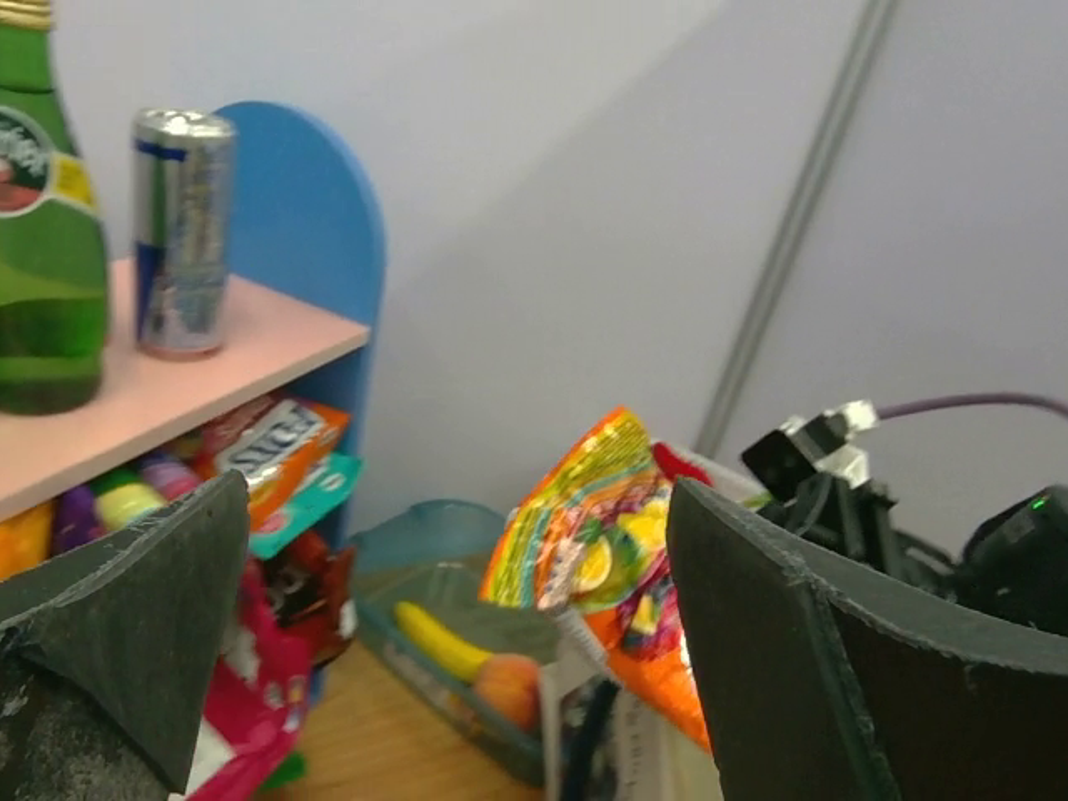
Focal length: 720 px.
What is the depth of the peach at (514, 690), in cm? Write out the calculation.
Real span ~ 5.8 cm
Edge pixels: (499, 711), (535, 663)
Span in pixels = sqrt((535 - 499)**2 + (711 - 663)**2) = 60 px
Depth = focal length * real span / span in pixels = 720 * 5.8 / 60 = 69.6 cm
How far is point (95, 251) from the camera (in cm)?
33.6
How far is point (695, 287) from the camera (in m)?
0.971
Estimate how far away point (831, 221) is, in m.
0.929
